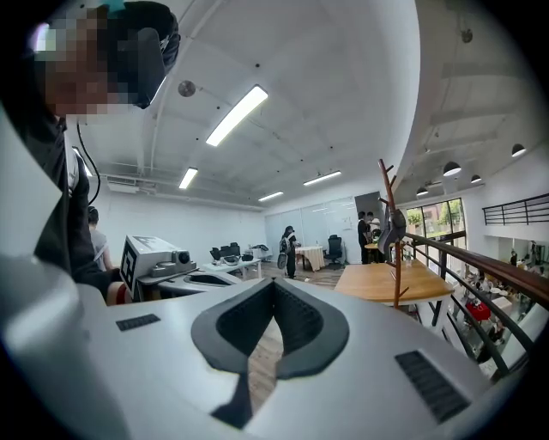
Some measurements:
Is the spot at pixel column 172, row 252 nearer than 8 centimetres to the camera or not? Answer: No
Please report the distance between the lens and the spot at pixel column 306, row 328. (in centimetres) Answer: Estimated at 6.5 centimetres.
From the camera's point of view, is the spot at pixel column 241, row 320 or the spot at pixel column 282, row 311 farther away? Answer: the spot at pixel column 282, row 311
Say how far the spot at pixel column 241, row 320 is from the spot at pixel column 280, row 304. (in centimetres) Answer: Roughly 3.7 centimetres in a straight line.
Is the spot at pixel column 263, row 312 out past 5.1 centimetres from the camera? Answer: Yes
what is distance of the spot at pixel column 256, row 288 to the camera
(in centimetres) Answer: 8.6 centimetres from the camera.
